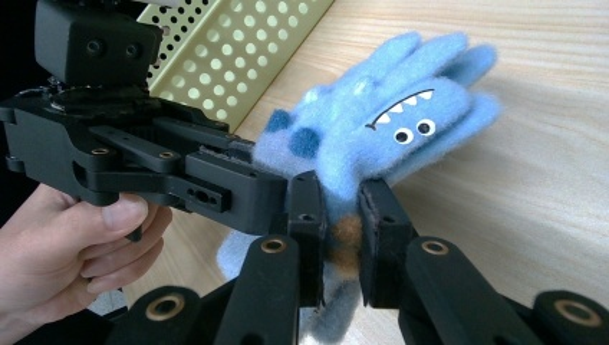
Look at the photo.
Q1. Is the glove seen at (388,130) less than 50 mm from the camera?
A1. No.

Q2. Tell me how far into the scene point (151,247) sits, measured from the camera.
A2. 194 mm.

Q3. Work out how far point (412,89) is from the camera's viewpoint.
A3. 96 mm.

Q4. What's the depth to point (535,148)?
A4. 142 mm.

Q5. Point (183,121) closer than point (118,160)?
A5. No.

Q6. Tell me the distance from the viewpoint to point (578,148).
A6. 132 mm.

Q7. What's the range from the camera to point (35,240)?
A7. 144 mm.

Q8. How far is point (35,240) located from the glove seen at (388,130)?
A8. 164 mm.

